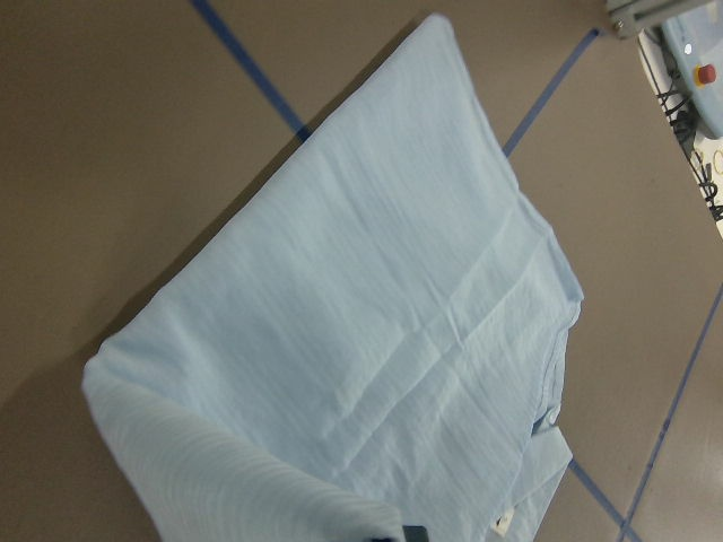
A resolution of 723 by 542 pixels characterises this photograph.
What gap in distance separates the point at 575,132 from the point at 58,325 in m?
0.484

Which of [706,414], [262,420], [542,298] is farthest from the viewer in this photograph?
[706,414]

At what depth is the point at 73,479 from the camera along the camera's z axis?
0.911 feet

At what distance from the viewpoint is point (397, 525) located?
0.556 ft

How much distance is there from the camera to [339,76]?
14.75 inches

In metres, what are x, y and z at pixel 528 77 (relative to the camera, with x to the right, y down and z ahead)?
(0.155, -0.184, 0.491)

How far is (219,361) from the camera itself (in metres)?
0.325

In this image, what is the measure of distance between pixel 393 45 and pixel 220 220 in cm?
19.7

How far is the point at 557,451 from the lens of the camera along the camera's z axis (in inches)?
19.63

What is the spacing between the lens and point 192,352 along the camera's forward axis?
315 mm

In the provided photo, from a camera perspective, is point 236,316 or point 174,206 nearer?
point 174,206

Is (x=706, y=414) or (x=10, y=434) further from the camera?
(x=706, y=414)

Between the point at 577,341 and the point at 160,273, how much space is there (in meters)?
0.403

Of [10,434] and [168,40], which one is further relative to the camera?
[168,40]

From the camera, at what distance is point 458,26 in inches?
17.40

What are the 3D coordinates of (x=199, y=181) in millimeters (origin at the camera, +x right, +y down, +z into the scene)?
(-98, -56, 318)

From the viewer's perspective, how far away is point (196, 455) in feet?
0.697

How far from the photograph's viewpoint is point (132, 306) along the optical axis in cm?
29.6

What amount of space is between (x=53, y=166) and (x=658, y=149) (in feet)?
2.046

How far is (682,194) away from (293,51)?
1.773ft

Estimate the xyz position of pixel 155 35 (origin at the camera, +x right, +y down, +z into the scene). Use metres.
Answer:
(-0.120, -0.139, 0.304)

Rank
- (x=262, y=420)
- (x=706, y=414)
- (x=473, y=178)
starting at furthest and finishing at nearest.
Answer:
1. (x=706, y=414)
2. (x=473, y=178)
3. (x=262, y=420)

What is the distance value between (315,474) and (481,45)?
14.80 inches
